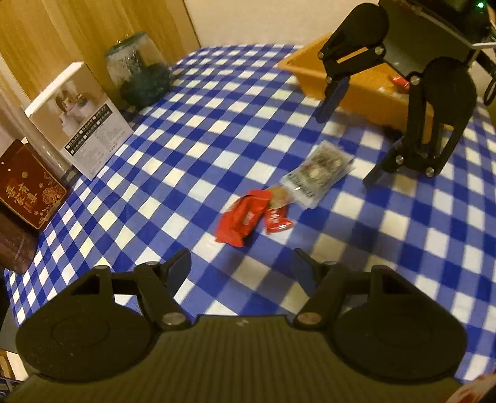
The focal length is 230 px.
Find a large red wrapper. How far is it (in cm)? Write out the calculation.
Position in the image: (243, 217)
Opposite edges: (223, 242), (261, 189)
Apparent size = sqrt((261 - 223)^2 + (242 - 189)^2) = 65 px
Physical size: about 6.8 cm
Distance = focal length * physical size / apparent size = 230 * 6.8 / 65 = 24.1 cm
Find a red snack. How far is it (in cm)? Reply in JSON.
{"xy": [400, 81], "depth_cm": 27.6}
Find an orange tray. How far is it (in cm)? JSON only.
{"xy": [356, 86], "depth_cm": 24.2}
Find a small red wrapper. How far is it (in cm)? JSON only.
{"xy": [277, 218], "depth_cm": 22.3}
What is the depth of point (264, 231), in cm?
23.6
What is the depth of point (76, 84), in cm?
27.9
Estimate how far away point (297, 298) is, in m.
0.191
